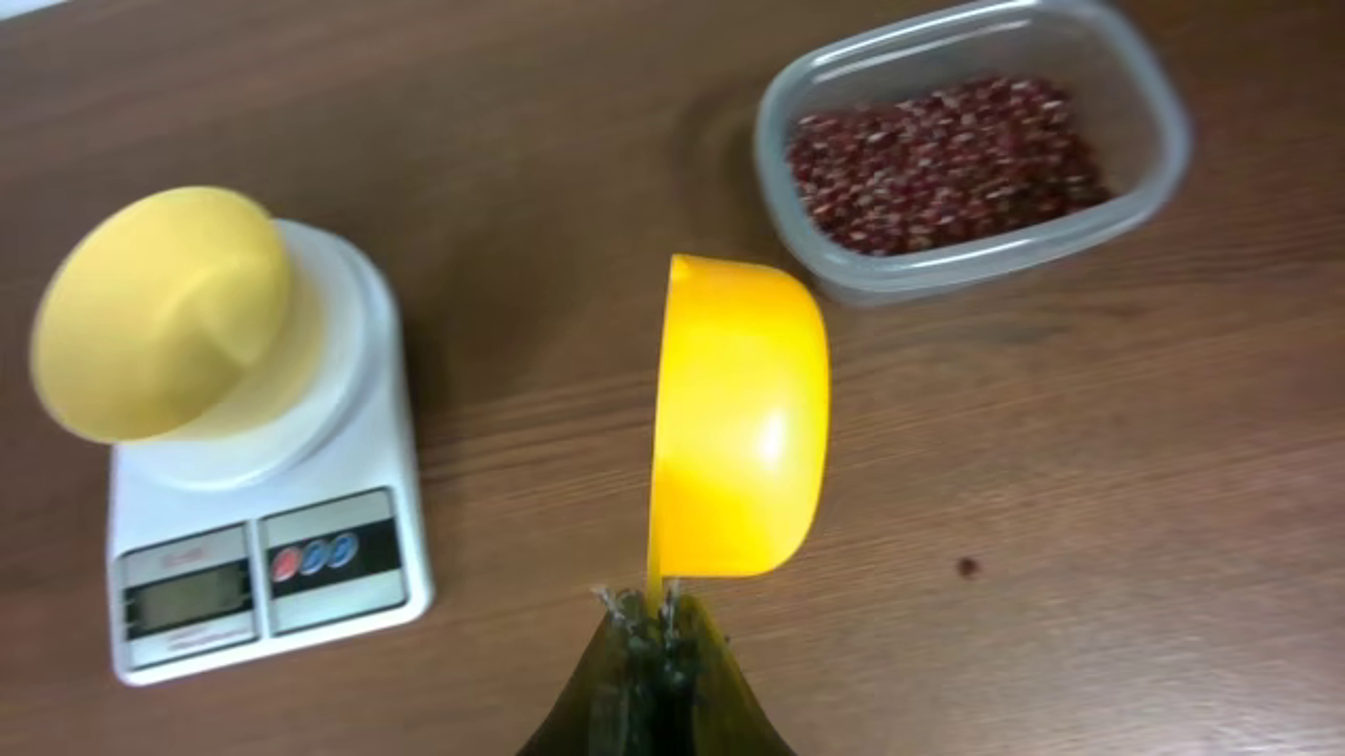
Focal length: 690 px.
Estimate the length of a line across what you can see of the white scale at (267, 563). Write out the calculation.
Real size: about 15.8 cm
Edges: (111, 465), (411, 426)
Size in pixels = sqrt((411 - 111)^2 + (465 - 426)^2) = 303 px
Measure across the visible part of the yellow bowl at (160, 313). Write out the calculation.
Real size: about 12.1 cm
Edges: (54, 417), (262, 210)
Size in pixels = sqrt((262 - 54)^2 + (417 - 210)^2) = 293 px
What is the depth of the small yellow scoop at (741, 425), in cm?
10.2
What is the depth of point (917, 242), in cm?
29.8
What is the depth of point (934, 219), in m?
0.302
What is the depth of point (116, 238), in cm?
31.3
